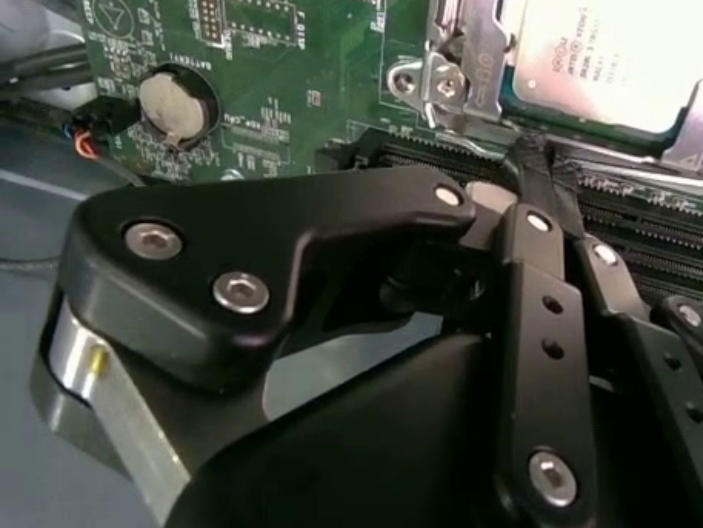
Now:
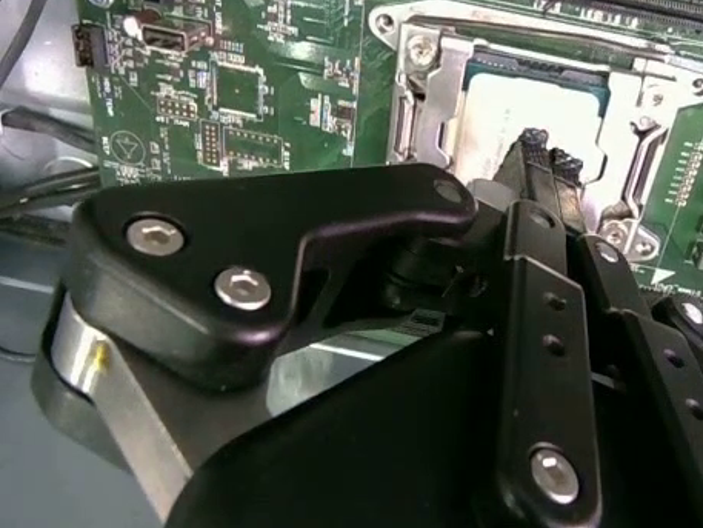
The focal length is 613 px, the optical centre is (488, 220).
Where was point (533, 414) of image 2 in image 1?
on the gripper
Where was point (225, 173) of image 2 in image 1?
[228, 51]
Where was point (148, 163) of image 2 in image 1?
[138, 37]
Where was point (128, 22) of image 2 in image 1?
out of view
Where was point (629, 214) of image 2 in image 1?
out of view
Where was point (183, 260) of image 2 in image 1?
on the gripper
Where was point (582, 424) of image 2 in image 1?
on the gripper
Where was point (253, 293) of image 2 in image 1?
on the gripper
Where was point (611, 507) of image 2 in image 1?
on the gripper
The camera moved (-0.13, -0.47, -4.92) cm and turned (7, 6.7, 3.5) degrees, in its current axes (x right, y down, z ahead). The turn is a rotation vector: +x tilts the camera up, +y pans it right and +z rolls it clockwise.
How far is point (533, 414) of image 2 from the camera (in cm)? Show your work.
Match in image 1: it moves with the camera, so can't triangulate
Estimated depth ≈ 6.8 cm
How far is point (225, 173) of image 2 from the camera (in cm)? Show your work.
Match in image 1: (228, 51)
Lens distortion: small
With the camera's turn undone = (228, 51) rotated by (-7, -6.7, -3.5) degrees = (138, 141)
Disparity in x = 138 - 225 = -87 px
Pixels from centre = 138 - 488 = -350 px
Depth = (focal length × move right - pixels from centre × move ahead) / disparity = (613 × (-0.13) - (-350) × (-4.92)) / (-87) = (-79.69 - 1722) / (-87) = -1801.69 / (-87) = 20.7 cm
